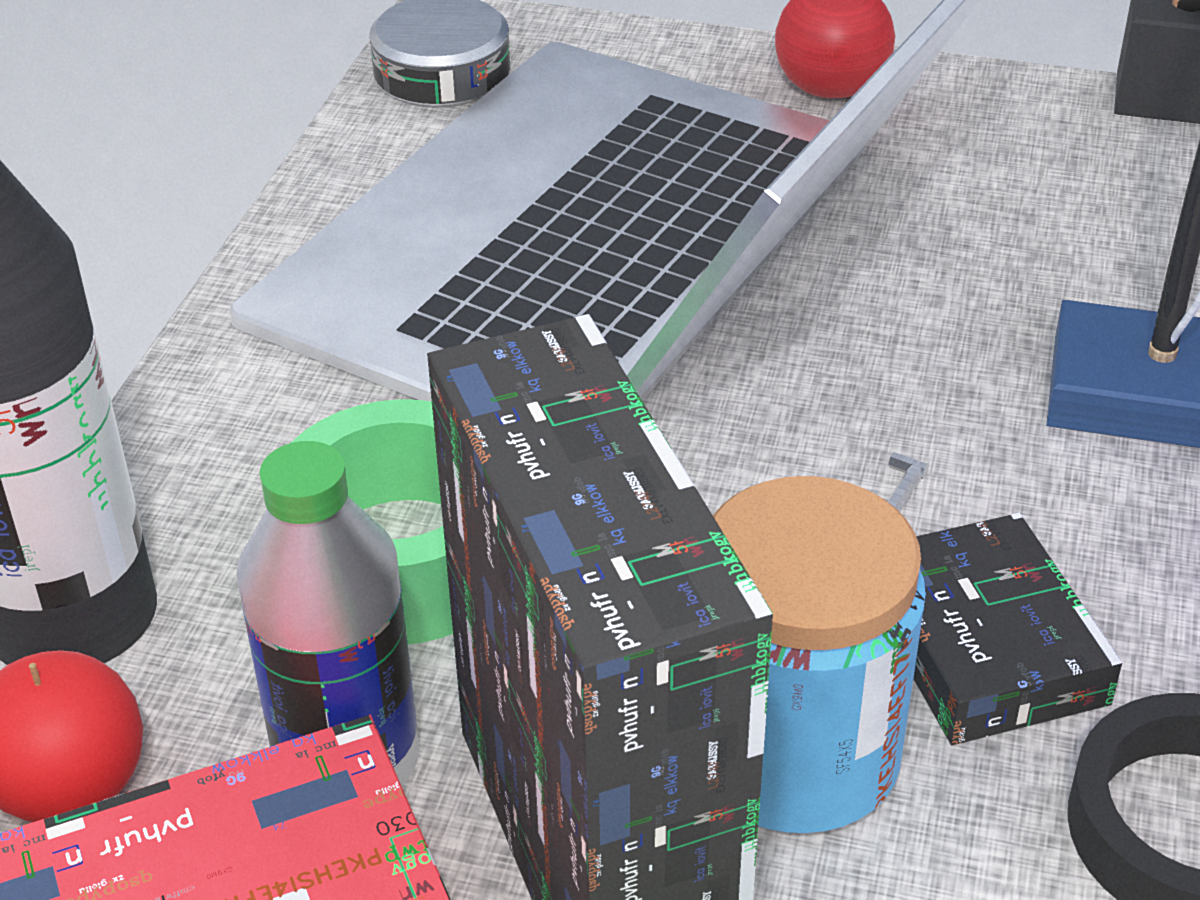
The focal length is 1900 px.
[INFO] measured depth of the box near [596, 627] (cm): 55.2
[INFO] distance camera to the hex key near [908, 480] (cm): 88.7
[INFO] depth order the jar near [830, 643] vs the surface at [50, 602] - farther: surface at [50, 602]
[INFO] estimated depth of the surface at [41, 198] (cm): 247.1
